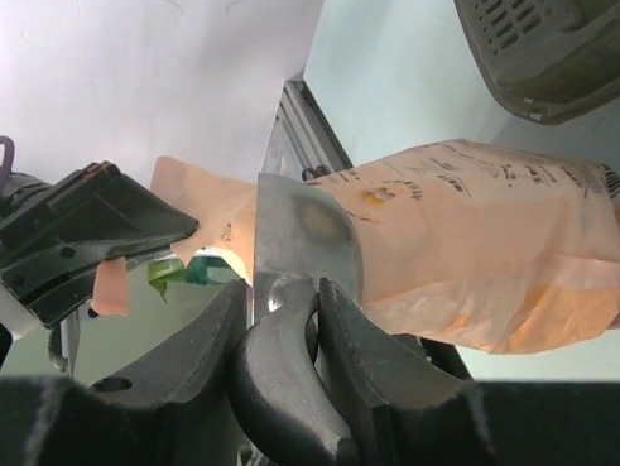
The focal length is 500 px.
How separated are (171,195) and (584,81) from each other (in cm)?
25.3

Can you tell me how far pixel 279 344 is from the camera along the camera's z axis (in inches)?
3.94

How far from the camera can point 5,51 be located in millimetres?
663

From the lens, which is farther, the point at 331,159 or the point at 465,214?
the point at 331,159

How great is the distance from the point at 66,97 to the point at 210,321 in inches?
30.21

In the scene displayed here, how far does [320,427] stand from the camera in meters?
0.079

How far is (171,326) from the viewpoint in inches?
43.34

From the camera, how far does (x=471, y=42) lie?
348mm

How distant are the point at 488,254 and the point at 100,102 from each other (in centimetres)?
71.9

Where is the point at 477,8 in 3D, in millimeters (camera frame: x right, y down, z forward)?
(113, -151, 335)

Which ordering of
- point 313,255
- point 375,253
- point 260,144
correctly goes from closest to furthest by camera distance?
point 313,255, point 375,253, point 260,144

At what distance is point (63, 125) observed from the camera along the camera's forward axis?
0.777 metres

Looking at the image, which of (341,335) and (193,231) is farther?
(193,231)

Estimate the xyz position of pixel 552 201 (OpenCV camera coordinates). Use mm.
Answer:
(120, -16, 248)

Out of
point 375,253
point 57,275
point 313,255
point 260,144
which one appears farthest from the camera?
point 260,144

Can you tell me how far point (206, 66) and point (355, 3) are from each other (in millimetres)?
275

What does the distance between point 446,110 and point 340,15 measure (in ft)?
0.896

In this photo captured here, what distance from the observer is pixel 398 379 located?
0.244 feet

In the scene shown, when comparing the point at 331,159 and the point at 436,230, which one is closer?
the point at 436,230

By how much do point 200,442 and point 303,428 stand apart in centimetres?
1.9

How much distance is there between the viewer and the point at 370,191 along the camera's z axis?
9.19 inches

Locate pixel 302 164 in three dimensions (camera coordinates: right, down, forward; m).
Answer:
(-0.013, -0.110, 0.800)

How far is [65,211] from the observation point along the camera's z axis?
0.306 m
